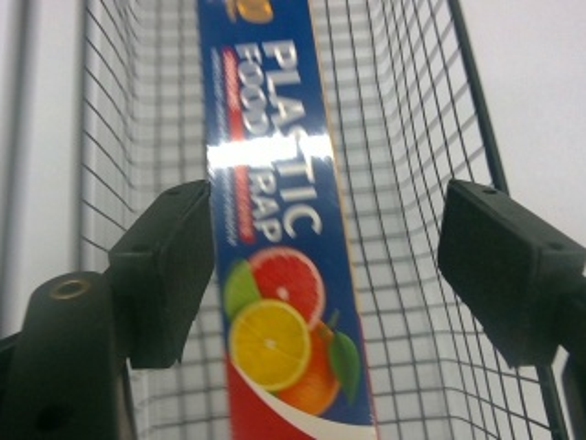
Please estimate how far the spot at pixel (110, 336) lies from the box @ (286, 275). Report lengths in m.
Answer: approx. 0.062 m
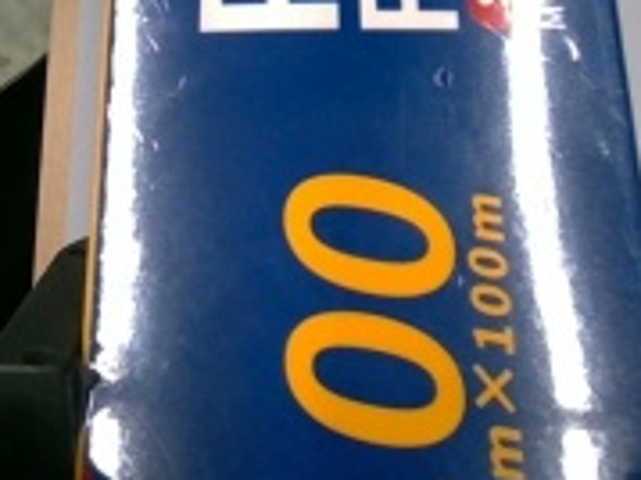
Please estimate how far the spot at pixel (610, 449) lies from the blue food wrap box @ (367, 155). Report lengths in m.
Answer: approx. 0.038 m
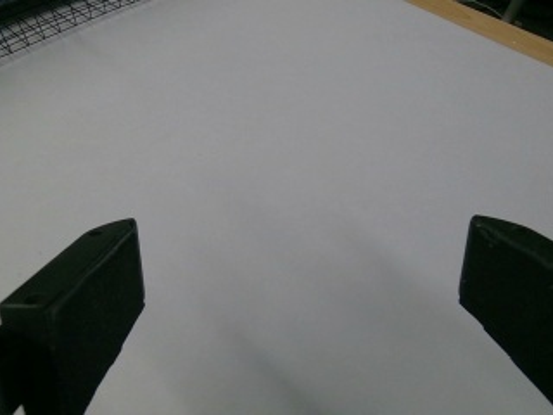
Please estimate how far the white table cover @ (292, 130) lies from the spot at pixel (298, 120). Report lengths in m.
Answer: approx. 0.010 m
